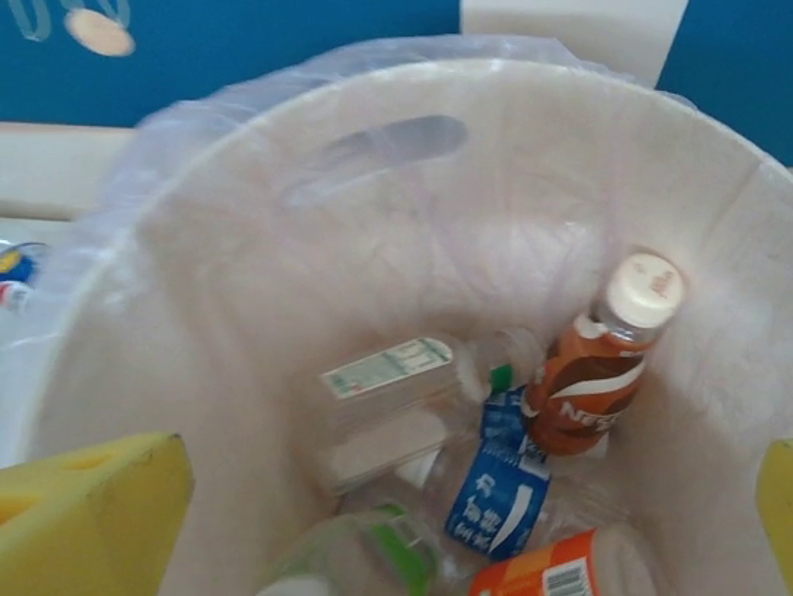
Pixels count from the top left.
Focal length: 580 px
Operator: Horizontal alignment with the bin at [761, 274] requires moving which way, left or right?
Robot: It's right for the bin at [761, 274].
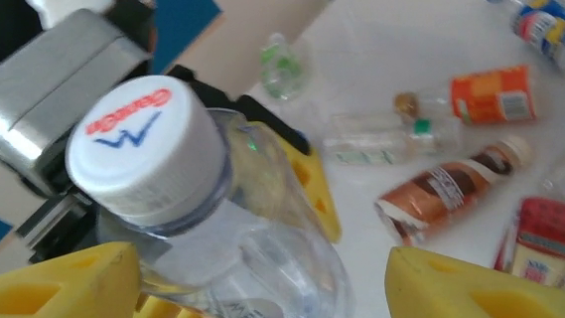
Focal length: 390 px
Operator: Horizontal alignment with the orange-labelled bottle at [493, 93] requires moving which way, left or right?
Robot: It's right for the orange-labelled bottle at [493, 93].
